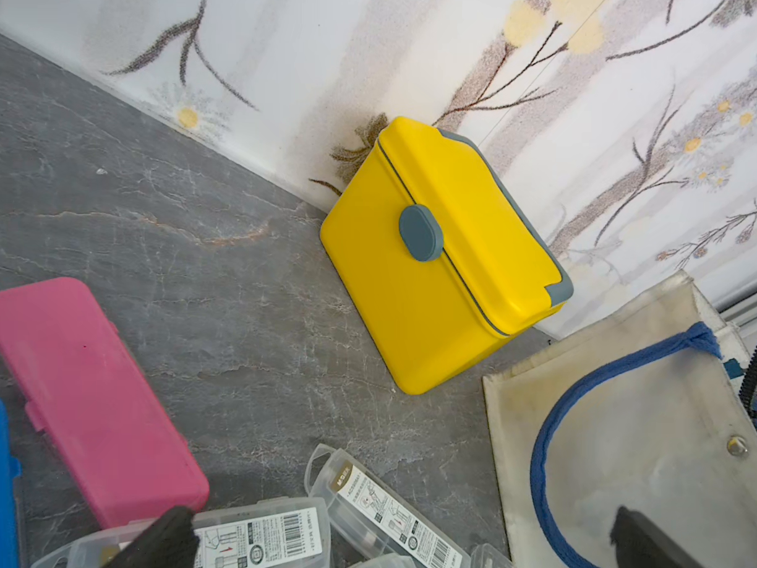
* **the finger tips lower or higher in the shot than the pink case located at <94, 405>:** Lower.
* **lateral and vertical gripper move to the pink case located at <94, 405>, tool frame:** Left 16.9 cm, down 6.6 cm.
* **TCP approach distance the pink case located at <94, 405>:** 11.4 cm.
